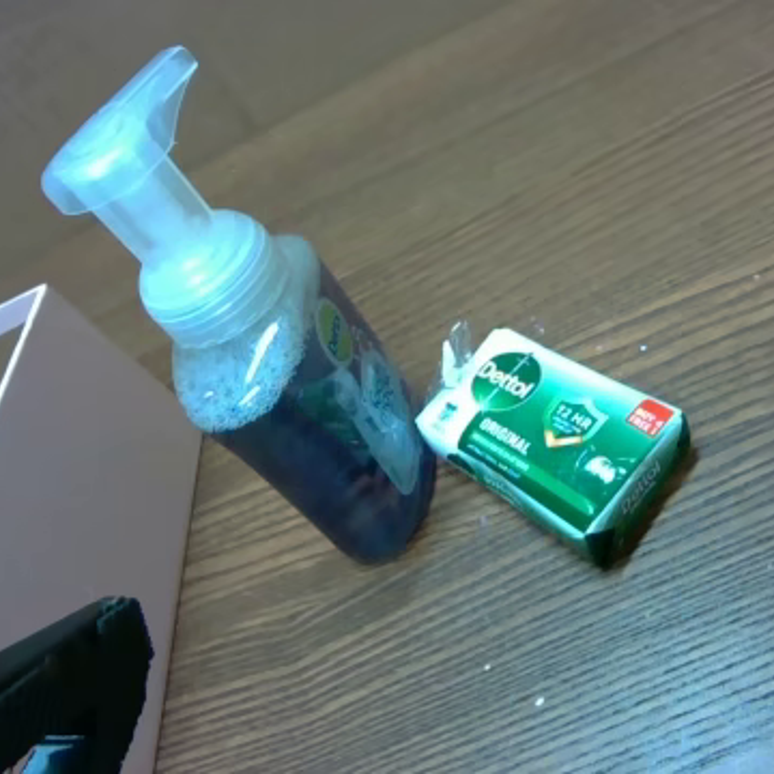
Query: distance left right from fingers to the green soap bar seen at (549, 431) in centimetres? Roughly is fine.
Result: right 3 cm
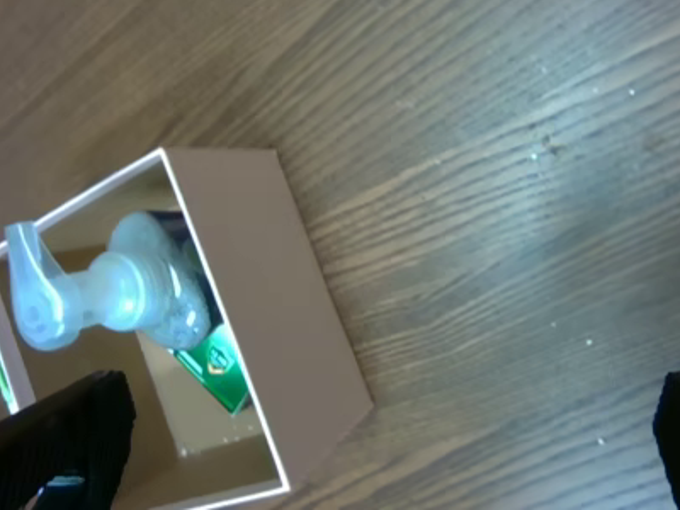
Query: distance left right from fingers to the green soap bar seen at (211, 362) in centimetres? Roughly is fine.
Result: left 12 cm
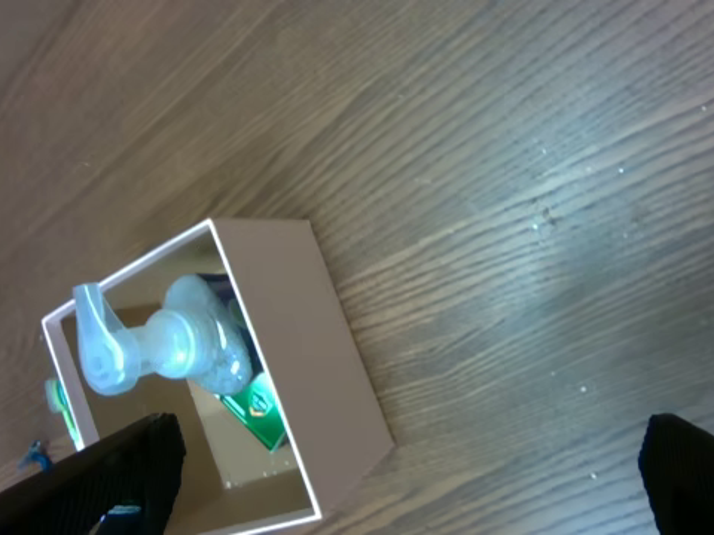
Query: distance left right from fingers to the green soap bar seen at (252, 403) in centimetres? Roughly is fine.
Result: left 12 cm
